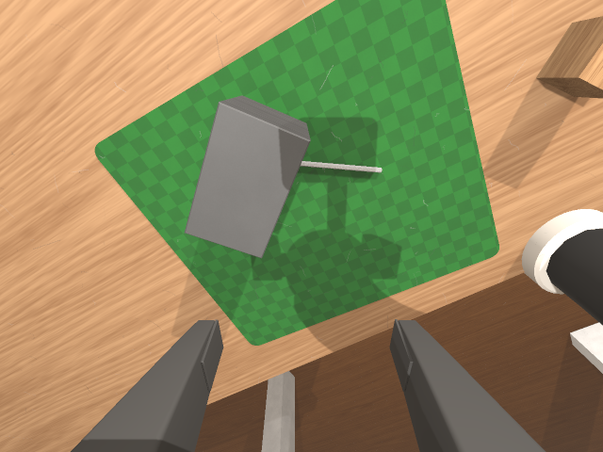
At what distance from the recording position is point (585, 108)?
0.789 feet

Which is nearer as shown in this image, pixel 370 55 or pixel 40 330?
pixel 370 55

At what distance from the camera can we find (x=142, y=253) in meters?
0.296

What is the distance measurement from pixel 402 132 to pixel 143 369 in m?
0.413

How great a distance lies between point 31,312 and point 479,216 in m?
0.492

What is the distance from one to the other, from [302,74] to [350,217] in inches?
5.17

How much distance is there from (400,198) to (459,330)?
141.2 centimetres

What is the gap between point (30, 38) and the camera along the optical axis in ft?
0.696

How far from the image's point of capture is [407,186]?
267mm

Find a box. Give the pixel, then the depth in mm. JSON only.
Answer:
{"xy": [246, 174], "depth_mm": 178}

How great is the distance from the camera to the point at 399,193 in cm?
27.0

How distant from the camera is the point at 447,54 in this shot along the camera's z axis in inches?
8.67

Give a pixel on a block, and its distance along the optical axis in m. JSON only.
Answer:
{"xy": [578, 60], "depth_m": 0.199}

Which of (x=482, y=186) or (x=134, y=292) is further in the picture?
(x=134, y=292)

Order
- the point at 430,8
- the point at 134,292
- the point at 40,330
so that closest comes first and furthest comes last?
the point at 430,8 < the point at 134,292 < the point at 40,330

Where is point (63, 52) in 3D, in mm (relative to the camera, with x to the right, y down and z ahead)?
(-178, -130, 217)

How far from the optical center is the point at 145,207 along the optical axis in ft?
0.894

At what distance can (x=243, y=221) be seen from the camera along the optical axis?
7.56 inches

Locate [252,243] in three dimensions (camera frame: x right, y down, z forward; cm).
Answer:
(-3.3, 1.2, 20.0)
